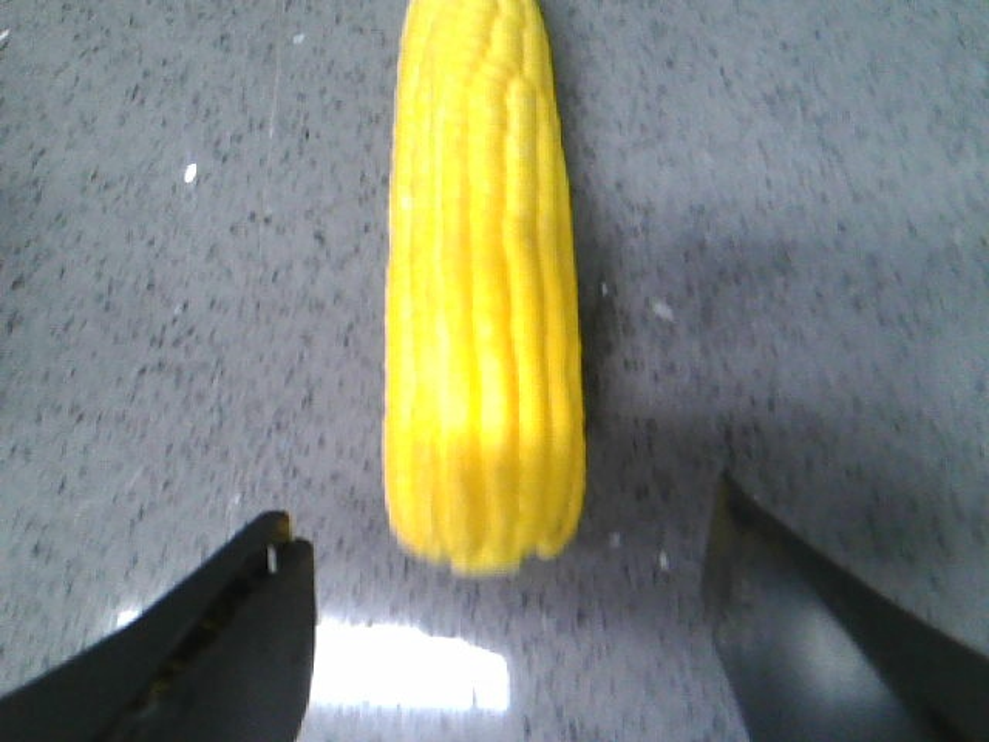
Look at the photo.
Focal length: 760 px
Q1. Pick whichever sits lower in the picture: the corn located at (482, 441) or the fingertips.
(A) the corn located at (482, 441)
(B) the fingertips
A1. B

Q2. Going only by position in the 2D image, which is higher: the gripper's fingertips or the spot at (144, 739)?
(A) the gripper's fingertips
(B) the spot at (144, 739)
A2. A

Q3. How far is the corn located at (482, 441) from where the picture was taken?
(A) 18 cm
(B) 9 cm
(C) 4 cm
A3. A

